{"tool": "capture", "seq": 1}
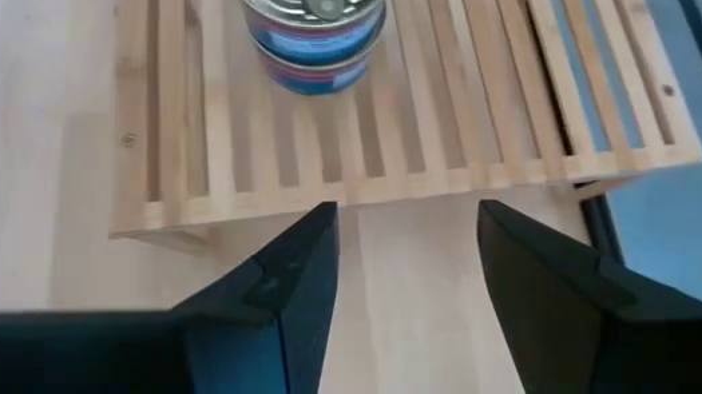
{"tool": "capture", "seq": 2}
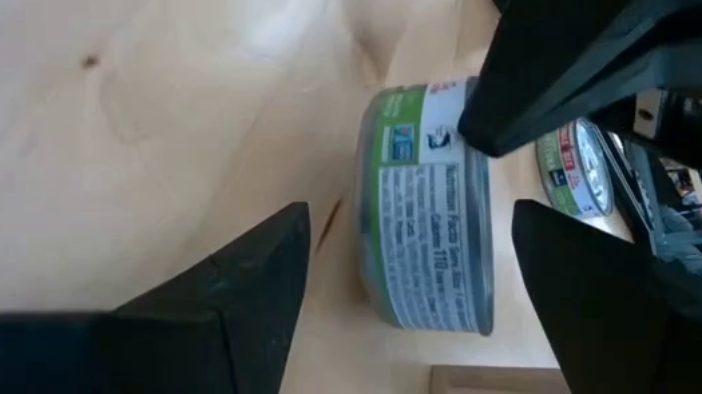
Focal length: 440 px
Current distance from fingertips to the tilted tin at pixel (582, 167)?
roughly 27.1 cm

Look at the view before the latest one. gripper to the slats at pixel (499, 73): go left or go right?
The slats at pixel (499, 73)? right.

